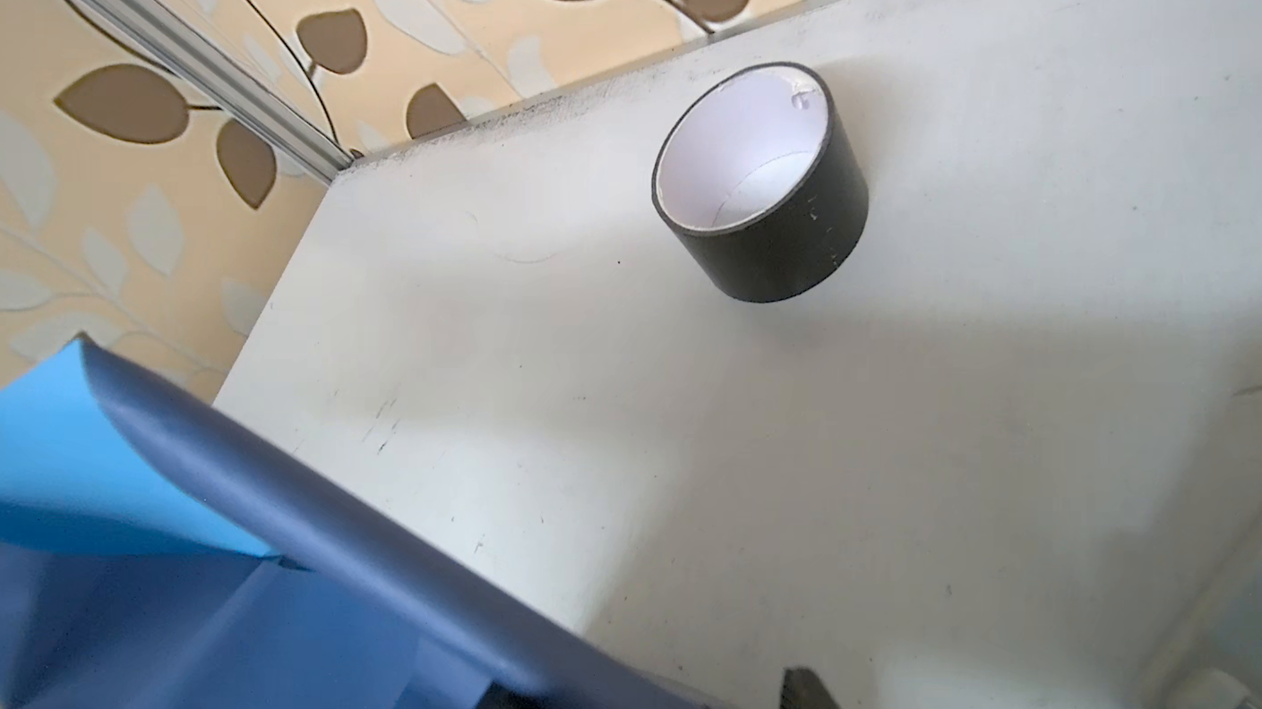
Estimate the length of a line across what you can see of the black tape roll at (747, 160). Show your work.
Physical size ≈ 9.8 cm
Edge pixels: (701, 96), (836, 268)
Size in pixels = √((836 − 701)² + (268 − 96)²) = 219 px
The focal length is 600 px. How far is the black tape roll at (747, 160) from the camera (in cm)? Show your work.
Distance = focal length × physical size ÷ size in pixels = 600 × 9.8 ÷ 219 = 26.8 cm
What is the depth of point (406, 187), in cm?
55.1
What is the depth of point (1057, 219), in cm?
21.7
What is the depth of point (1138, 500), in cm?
17.1
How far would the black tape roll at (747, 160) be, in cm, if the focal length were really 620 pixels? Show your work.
Distance = focal length × physical size ÷ size in pixels = 620 × 9.8 ÷ 219 = 27.7 cm
